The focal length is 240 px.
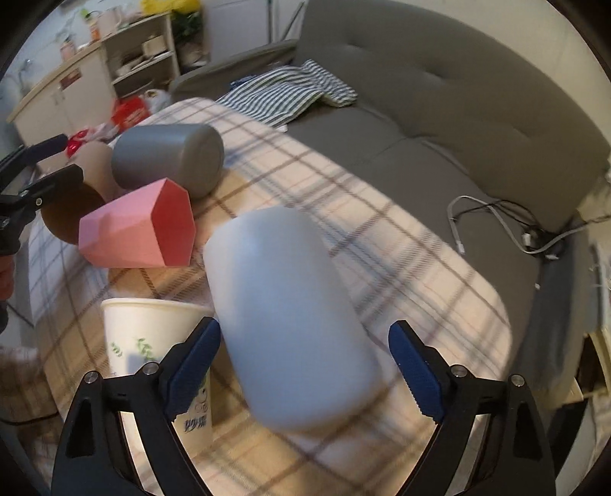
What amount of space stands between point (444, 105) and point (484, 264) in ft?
1.51

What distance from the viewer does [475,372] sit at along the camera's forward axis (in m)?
0.13

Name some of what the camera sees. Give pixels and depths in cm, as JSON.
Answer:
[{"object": "white plastic cup", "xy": [290, 317], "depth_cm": 9.1}, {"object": "printed paper cup", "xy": [157, 343], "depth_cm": 8.7}]

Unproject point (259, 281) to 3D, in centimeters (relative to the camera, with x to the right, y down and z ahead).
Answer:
(-1.9, 1.0, 9.8)

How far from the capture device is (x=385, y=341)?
0.15 metres

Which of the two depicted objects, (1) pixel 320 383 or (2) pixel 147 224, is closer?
(1) pixel 320 383

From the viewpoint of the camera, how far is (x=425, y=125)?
572mm

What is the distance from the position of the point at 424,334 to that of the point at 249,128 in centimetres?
29.1

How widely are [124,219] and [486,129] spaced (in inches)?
30.26

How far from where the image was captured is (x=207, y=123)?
0.27 metres

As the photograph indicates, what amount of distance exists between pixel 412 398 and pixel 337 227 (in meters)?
0.14

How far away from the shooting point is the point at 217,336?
0.10 m

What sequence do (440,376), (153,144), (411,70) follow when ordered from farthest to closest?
(411,70) → (153,144) → (440,376)

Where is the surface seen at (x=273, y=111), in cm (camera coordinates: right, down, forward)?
(-9.2, -42.5, 59.3)

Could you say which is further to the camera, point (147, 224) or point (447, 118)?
point (447, 118)

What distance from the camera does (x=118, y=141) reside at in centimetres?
15.0

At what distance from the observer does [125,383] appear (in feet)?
0.18

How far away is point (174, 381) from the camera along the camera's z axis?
0.06m
